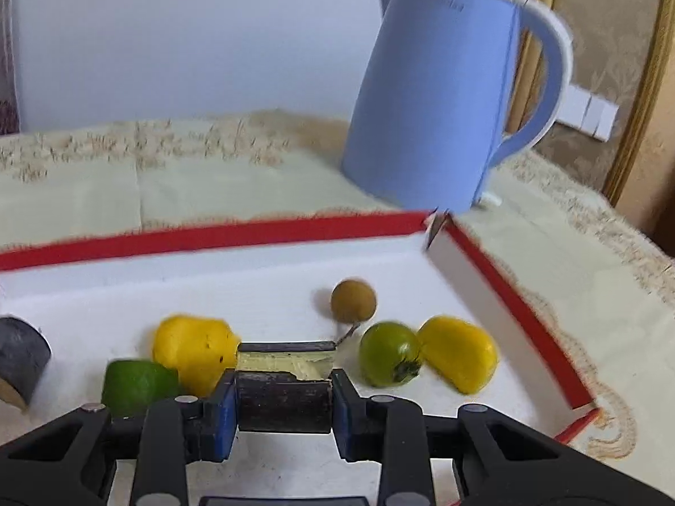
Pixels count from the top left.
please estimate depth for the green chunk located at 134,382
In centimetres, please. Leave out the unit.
16
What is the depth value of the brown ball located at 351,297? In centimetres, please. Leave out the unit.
24
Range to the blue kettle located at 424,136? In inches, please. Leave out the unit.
14
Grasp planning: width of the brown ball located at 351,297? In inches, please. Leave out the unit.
1
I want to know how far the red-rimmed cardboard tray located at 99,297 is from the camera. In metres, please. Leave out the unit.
0.24
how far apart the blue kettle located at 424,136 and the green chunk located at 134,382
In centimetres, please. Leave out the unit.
32
